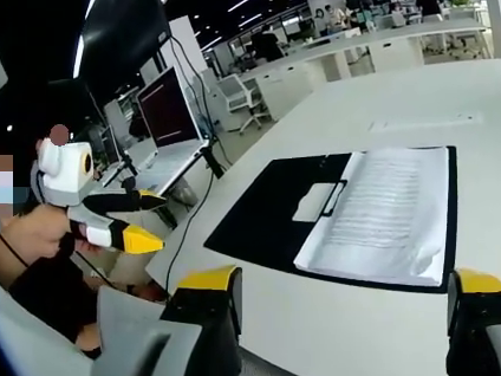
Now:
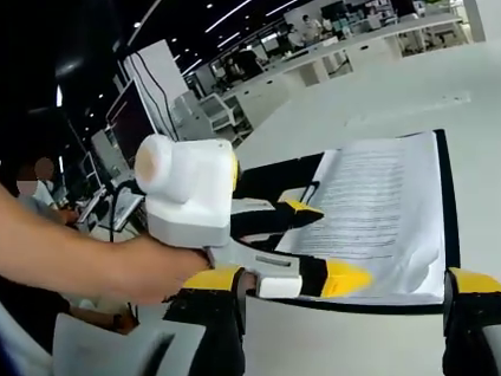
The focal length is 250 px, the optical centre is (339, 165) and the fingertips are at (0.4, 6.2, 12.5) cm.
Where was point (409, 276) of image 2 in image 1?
[417, 263]
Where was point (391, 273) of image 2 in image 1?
[404, 260]
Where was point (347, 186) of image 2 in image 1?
[372, 187]
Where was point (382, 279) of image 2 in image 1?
[396, 264]
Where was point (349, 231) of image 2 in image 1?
[372, 225]
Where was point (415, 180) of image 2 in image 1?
[428, 188]
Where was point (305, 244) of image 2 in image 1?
[335, 232]
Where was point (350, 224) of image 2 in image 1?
[373, 219]
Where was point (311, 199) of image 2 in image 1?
[340, 195]
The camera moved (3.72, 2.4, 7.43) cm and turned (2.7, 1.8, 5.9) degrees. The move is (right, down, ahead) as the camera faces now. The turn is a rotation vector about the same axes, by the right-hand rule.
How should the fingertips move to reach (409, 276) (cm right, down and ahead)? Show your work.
Match in image 1: (417, 263)
Lens distortion: too large to triangulate
Depth ≈ 20.8 cm
Right of the camera ≈ 6.4 cm
Down from the camera ≈ 10.2 cm
From the fingertips = (right, down, depth) - fingertips = (6.4, 10.2, 20.8) - (0.4, 6.2, 12.5) = (6.0, 4.0, 8.3) cm
Between the fingers? no
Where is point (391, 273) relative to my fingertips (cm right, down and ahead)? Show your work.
Match in image 1: (404, 260)
Lens distortion: too large to triangulate
Depth ≈ 21.9 cm
Right of the camera ≈ 4.9 cm
Down from the camera ≈ 10.4 cm
From the fingertips = (right, down, depth) - fingertips = (4.9, 10.4, 21.9) - (0.4, 6.2, 12.5) = (4.5, 4.2, 9.4) cm
Between the fingers? no
